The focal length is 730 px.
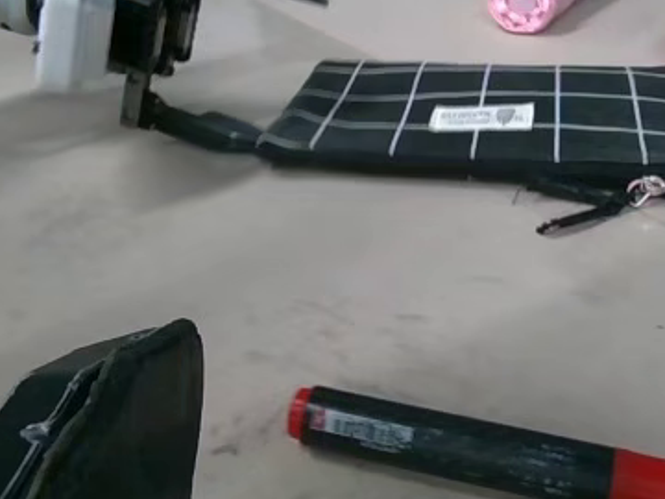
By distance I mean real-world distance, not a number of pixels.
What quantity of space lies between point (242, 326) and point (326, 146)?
120mm

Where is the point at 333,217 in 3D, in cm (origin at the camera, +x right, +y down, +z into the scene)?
(0.1, -1.4, 33.1)

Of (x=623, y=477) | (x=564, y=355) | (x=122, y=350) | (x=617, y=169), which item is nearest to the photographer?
(x=122, y=350)

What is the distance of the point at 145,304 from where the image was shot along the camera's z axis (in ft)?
0.947

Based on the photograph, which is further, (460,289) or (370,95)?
(370,95)

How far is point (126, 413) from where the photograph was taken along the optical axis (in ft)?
0.245

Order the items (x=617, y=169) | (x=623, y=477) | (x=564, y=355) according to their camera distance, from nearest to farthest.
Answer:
1. (x=623, y=477)
2. (x=564, y=355)
3. (x=617, y=169)

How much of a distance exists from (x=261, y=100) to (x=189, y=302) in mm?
187

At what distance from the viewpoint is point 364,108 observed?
0.390 metres

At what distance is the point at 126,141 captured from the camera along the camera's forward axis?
16.03 inches

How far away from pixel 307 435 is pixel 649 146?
0.717 feet

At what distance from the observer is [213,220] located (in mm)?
335

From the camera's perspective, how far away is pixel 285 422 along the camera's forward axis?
233 millimetres

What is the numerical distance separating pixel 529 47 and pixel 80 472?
479mm

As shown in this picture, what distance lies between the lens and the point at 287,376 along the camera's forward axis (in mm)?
249

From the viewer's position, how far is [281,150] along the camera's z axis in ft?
1.195

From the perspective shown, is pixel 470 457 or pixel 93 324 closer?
pixel 470 457

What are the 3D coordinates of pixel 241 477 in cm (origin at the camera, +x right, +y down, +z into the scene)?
(-2.7, 6.8, 21.5)

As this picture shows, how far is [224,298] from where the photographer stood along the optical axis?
0.941ft

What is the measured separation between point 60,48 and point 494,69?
9.24 inches

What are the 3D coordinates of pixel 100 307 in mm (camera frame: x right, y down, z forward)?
(-90, 23, 289)

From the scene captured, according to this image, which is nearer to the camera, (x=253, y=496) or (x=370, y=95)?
(x=253, y=496)

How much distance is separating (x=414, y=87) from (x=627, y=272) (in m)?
0.173
